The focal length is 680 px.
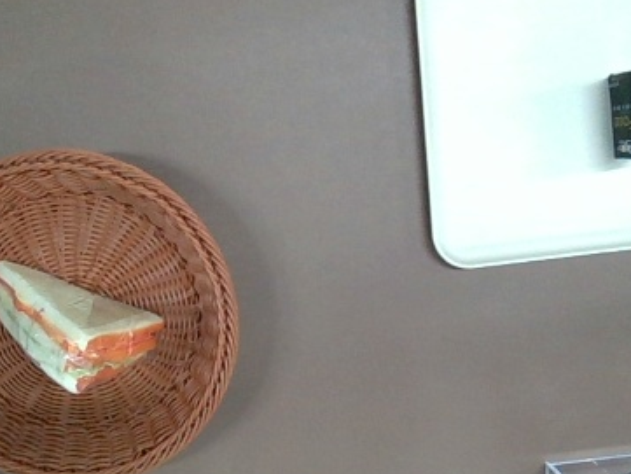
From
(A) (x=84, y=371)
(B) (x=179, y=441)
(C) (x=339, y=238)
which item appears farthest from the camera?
(C) (x=339, y=238)

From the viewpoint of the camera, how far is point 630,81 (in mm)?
587

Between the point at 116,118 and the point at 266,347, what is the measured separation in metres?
0.248

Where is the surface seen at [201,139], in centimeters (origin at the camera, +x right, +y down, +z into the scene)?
(-10.1, -8.6, 60.1)

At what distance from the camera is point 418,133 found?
0.615m

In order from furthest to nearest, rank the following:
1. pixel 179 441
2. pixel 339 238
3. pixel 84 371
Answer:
1. pixel 339 238
2. pixel 179 441
3. pixel 84 371

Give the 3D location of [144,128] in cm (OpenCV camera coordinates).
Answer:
(-15.2, -9.5, 59.6)

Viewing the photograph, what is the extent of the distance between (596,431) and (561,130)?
0.290 metres

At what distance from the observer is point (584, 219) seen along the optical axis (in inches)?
25.06

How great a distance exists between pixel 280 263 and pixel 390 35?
0.721 ft

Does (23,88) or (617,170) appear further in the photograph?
(617,170)

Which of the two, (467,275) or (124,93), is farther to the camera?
(467,275)

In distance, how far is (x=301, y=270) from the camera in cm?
62.3

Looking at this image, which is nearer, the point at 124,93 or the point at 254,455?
the point at 124,93

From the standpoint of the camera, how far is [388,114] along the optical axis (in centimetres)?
61.1

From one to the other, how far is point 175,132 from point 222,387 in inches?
8.95

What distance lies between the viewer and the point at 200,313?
0.597m

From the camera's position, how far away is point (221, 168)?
1.986 feet

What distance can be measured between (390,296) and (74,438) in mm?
322

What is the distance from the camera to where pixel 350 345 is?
63.6 cm

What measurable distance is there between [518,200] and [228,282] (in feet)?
0.894

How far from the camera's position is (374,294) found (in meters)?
0.631

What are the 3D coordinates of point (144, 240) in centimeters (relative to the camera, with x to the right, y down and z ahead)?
(-15.2, 0.3, 59.2)
